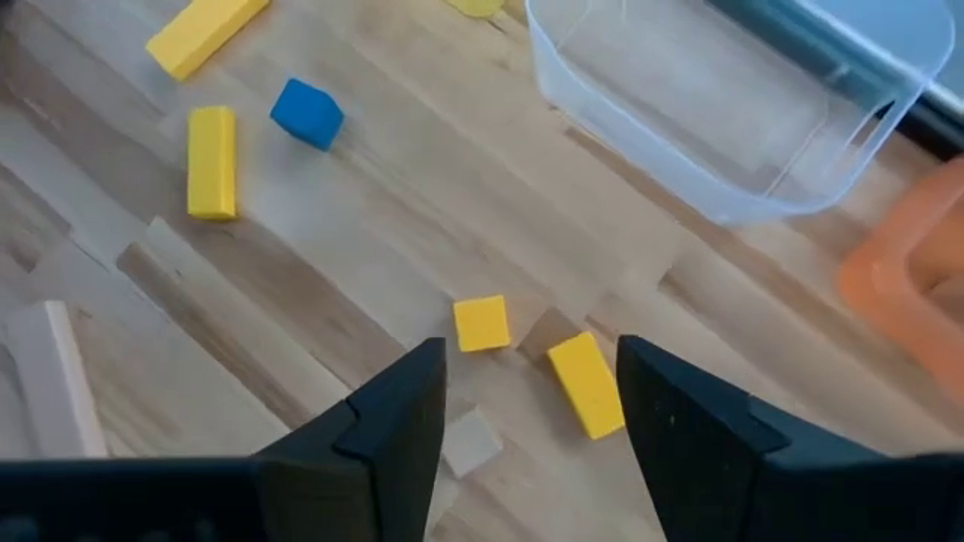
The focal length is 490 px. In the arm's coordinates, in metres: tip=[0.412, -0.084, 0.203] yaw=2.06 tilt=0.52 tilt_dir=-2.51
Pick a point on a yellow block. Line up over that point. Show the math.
Yellow block: at (577, 359)
Going straight down, the gripper lands at: (536, 351)
Gap right in the image ~ 0.025 m
Gap up in the image ~ -0.004 m
Image right, in the arm's axes = (cos(yaw), sin(yaw)) = (cos(2.06), sin(2.06)) = (-0.470, 0.883)
Image up, in the arm's axes = (-sin(yaw), cos(yaw)) = (-0.883, -0.470)
Move = gap right * image right + gap up * image up = 0.025 * (-0.470, 0.883) + (-0.004) * (-0.883, -0.470) = (-0.008, 0.024) m
Goal = tip + move = (0.412, -0.084) + (-0.008, 0.024) = (0.404, -0.060) m
Length of the move = sqrt((-0.008)**2 + 0.024**2) = 0.025 m
Already lined up (within 0.02 m)? 0.025 >= 0.02, so no
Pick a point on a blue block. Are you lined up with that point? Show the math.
Blue block: at (306, 113)
Going straight down, the gripper lands at: (536, 351)
Gap right in the image ~ -0.146 m
Gap up in the image ~ 0.151 m
Image right, in the arm's axes = (cos(yaw), sin(yaw)) = (cos(2.06), sin(2.06)) = (-0.470, 0.883)
Image up, in the arm's axes = (-sin(yaw), cos(yaw)) = (-0.883, -0.470)
Move = gap right * image right + gap up * image up = -0.146 * (-0.470, 0.883) + 0.151 * (-0.883, -0.470) = (-0.065, -0.200) m
Goal = tip + move = (0.412, -0.084) + (-0.065, -0.200) = (0.347, -0.284) m
Length of the move = sqrt((-0.065)**2 + (-0.200)**2) = 0.210 m
Lined up (within 0.02 m)? 0.210 >= 0.02, so no
